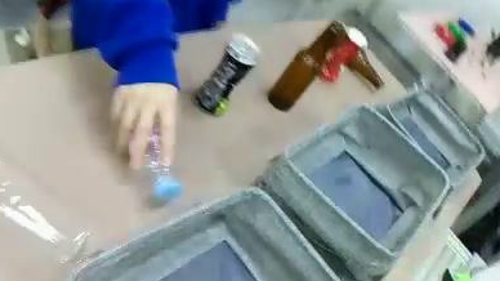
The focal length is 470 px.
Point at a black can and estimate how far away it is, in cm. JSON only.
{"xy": [240, 56], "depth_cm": 65.3}
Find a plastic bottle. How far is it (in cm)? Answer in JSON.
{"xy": [163, 187], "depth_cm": 56.3}
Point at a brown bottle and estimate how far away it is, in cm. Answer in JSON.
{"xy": [295, 80], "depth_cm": 79.7}
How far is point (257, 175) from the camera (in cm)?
71.0
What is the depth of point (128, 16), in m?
0.57
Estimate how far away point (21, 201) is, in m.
0.46
